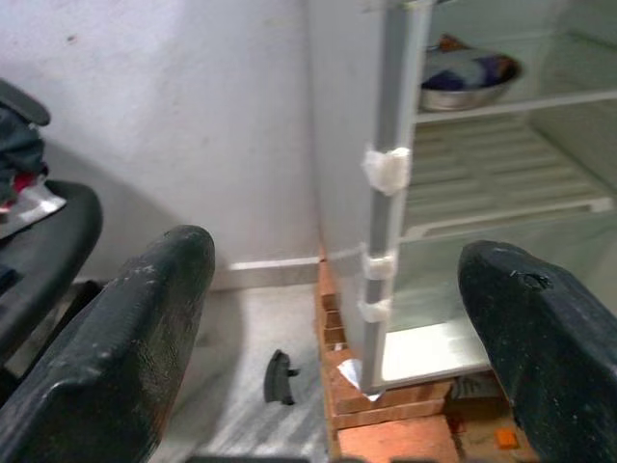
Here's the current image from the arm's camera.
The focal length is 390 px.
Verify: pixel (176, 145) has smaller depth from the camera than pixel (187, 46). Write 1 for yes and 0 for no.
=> 0
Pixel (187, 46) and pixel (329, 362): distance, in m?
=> 0.62 m
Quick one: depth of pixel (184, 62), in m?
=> 0.70 m
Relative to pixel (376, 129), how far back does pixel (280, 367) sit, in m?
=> 0.58 m
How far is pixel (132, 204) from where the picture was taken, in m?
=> 0.89 m
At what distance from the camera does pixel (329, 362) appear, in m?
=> 0.72 m
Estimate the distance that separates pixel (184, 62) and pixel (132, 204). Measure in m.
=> 0.35 m
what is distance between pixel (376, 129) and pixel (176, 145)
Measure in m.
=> 0.59 m
